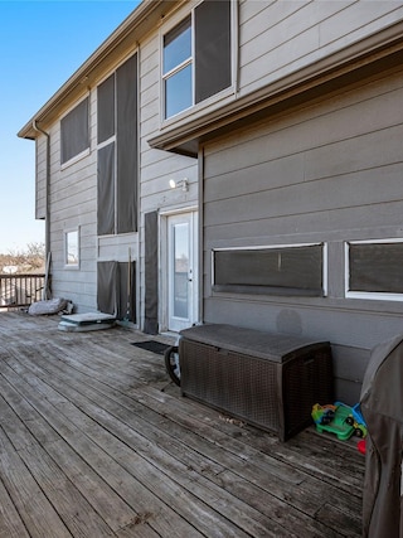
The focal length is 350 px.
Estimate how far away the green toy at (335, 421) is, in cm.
238.9
